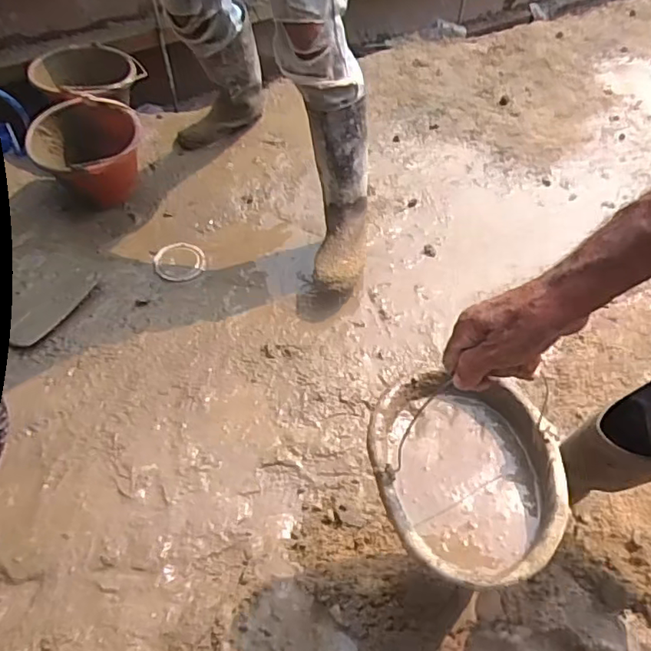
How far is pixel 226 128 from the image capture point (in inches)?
60.56

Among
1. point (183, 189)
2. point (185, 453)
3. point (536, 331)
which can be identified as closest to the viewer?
point (536, 331)

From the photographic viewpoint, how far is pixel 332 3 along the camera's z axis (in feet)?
3.089

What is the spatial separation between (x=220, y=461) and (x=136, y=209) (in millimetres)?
684

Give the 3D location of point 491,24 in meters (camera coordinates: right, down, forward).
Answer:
(0.635, -1.151, 2.190)

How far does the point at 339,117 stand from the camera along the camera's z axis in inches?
41.79

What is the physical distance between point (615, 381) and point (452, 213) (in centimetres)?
55.4

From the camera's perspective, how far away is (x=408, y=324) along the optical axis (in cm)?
121.9

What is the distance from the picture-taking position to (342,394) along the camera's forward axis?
109.0 cm

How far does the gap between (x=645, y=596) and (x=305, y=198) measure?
105.7 centimetres

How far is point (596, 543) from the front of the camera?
82.3 cm

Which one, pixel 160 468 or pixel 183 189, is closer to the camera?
pixel 160 468

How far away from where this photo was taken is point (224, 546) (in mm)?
924

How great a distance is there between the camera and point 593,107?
5.670 ft

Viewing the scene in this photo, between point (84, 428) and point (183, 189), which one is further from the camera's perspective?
point (183, 189)

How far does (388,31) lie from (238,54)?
850 millimetres

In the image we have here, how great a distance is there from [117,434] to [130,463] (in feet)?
0.210

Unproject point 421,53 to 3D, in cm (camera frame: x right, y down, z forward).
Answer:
(30.4, -86.7, 182.6)

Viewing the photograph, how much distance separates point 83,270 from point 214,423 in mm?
479

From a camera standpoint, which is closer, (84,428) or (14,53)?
(84,428)

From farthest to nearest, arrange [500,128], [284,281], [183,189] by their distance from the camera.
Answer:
[500,128] → [183,189] → [284,281]

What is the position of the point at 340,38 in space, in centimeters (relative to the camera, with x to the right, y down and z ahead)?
(2.6, -49.4, 98.8)

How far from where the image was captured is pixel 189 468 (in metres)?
1.002
